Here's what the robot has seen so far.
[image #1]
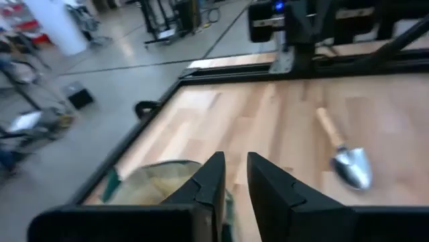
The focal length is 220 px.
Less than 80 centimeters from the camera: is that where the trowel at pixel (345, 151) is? yep
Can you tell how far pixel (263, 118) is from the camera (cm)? 46.2
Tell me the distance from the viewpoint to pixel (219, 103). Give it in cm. 55.5
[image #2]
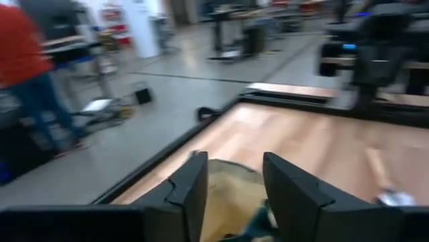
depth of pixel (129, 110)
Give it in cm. 304.7
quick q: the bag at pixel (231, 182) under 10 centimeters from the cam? nope
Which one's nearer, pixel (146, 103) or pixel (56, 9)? pixel (56, 9)
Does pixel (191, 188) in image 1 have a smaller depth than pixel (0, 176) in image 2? yep
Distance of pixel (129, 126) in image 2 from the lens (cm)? 269.0
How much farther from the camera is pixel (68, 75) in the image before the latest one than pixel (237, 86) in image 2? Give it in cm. 91.6
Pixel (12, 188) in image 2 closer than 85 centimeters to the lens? nope
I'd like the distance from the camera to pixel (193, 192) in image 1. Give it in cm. 6.6
